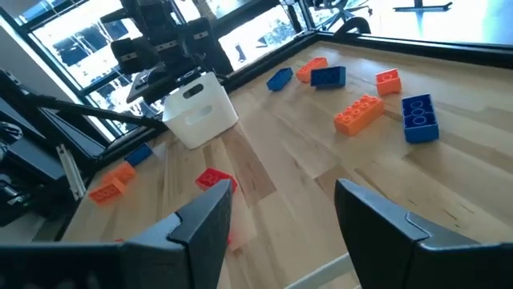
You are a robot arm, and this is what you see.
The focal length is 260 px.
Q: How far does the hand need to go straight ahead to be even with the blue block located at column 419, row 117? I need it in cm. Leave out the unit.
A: 19.1
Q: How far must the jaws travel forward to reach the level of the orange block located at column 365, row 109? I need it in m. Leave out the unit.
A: 0.251
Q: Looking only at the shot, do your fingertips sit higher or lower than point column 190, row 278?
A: higher
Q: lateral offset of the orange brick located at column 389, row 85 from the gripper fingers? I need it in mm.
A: right 177
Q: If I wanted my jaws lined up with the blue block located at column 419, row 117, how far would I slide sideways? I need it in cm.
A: right 16.9
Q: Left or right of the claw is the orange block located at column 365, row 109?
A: right
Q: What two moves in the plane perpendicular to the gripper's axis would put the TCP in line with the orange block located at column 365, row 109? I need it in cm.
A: right 13.1; down 2.3
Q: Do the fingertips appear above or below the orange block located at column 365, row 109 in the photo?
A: below
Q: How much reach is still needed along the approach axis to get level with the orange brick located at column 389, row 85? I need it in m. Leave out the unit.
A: 0.292
